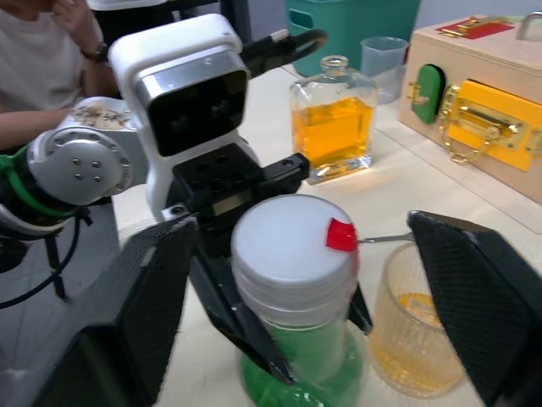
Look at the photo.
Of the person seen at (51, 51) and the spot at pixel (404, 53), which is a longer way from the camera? The person seen at (51, 51)
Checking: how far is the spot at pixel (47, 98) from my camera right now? 0.882 meters
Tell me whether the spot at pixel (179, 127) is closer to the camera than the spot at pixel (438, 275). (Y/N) N
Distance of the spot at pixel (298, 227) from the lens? 0.103 meters
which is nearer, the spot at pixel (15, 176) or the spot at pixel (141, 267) The spot at pixel (141, 267)
